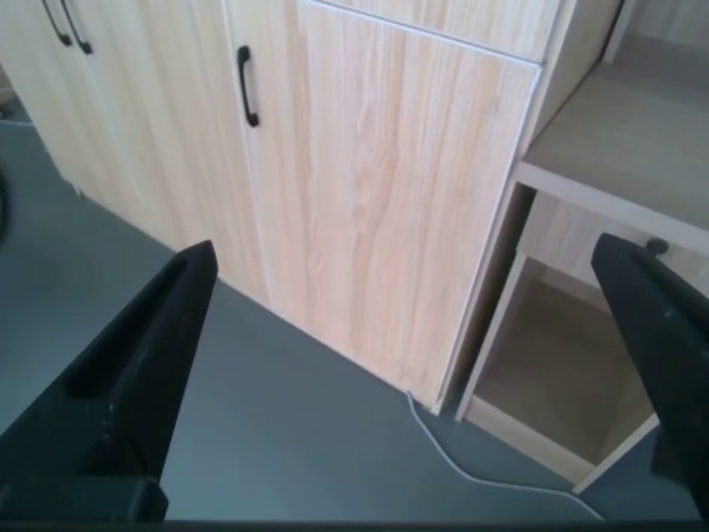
Q: Estimate how far from the lens the cabinet doors at column 372, row 163 is. I need it in cm. Write "NOT_FOUND" for anything that's not in the picture.
A: 66.9
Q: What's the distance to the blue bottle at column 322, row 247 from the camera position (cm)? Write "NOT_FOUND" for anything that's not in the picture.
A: NOT_FOUND
